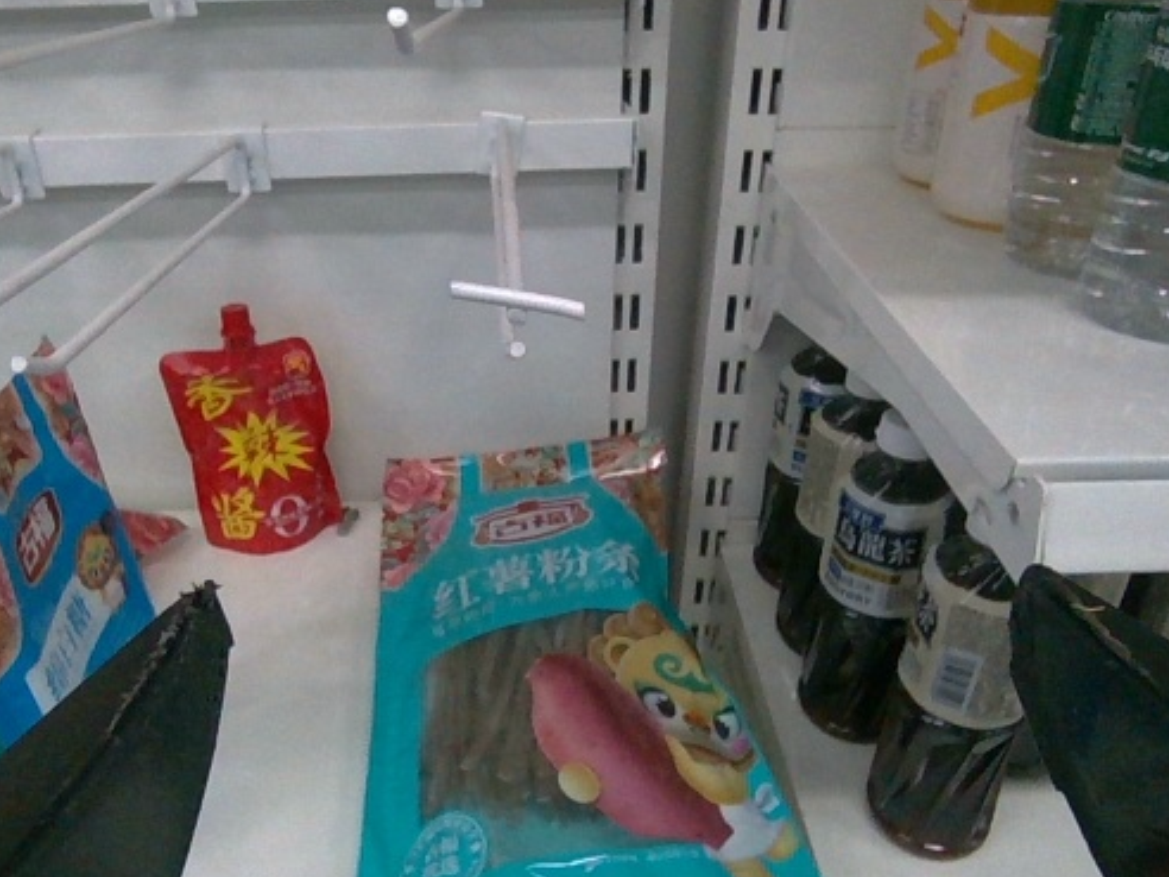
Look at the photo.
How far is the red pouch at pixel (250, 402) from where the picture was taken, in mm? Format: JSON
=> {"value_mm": 603}
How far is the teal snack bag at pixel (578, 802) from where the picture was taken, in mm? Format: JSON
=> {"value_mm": 420}
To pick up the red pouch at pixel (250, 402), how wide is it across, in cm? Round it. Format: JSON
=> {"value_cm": 9}
